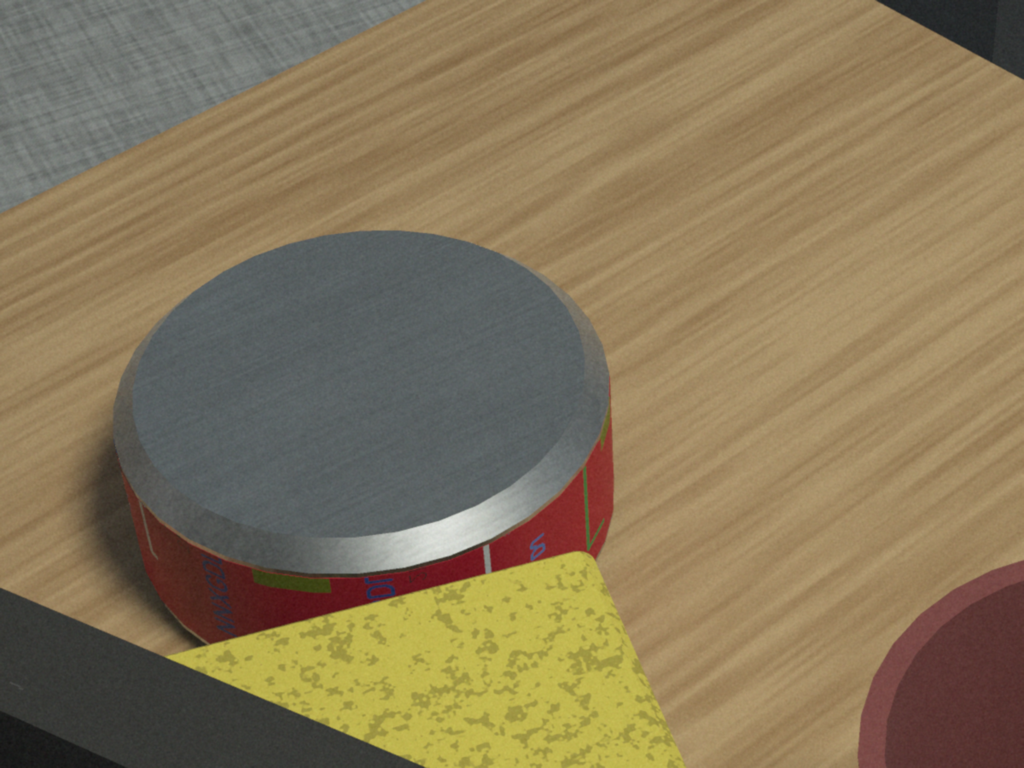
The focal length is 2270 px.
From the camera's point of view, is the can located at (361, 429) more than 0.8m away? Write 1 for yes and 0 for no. 0
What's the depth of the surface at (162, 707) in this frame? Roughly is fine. Maybe 0.22m.
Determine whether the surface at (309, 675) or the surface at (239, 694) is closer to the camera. The surface at (239, 694) is in front.
